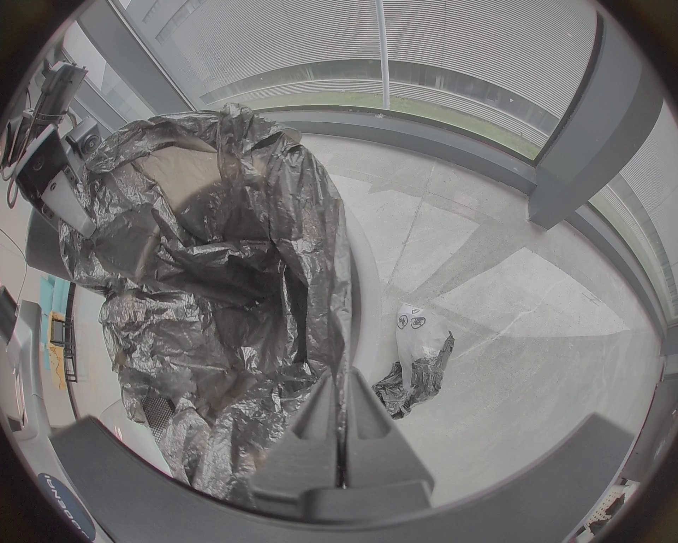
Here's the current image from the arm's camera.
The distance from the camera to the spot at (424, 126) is 37.2 cm.
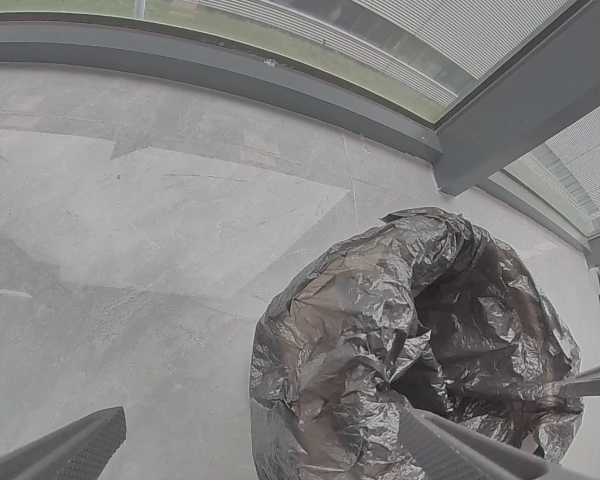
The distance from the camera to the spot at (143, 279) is 30.6 cm.
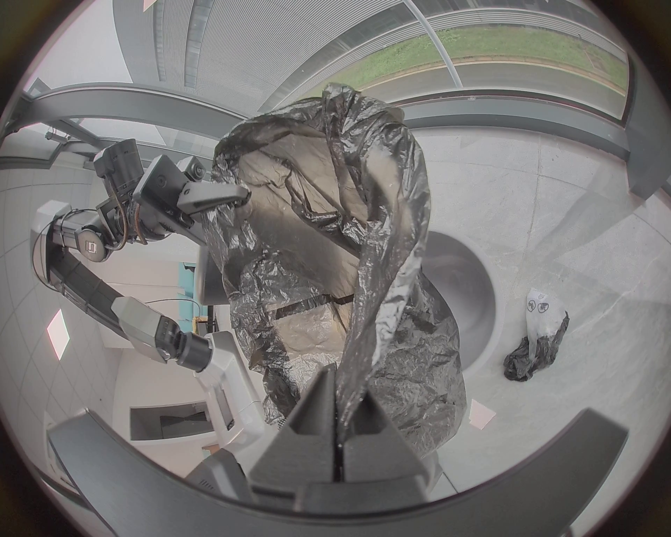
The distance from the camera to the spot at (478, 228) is 36.9 cm.
